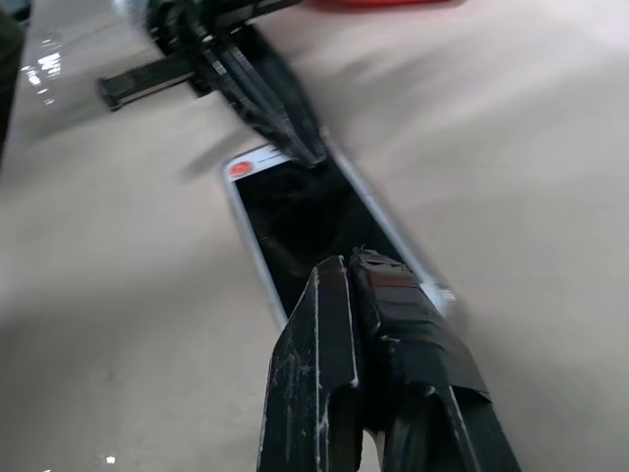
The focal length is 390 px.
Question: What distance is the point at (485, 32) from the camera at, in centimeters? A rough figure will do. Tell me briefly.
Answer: Seen from the camera, the point at (485, 32) lies at a depth of 23 centimeters.

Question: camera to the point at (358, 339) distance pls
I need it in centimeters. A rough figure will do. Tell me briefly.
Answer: In this image, the depth of the point at (358, 339) is roughly 6 centimeters.

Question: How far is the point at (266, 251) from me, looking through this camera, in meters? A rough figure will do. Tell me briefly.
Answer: The estimated depth of the point at (266, 251) from the camera is 0.17 meters.

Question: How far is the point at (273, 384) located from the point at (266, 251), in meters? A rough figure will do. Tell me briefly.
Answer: Taking depth into account, the point at (273, 384) and the point at (266, 251) are 0.11 meters apart.

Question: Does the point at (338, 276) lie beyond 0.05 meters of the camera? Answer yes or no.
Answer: yes

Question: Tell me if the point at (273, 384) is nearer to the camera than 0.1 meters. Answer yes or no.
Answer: yes

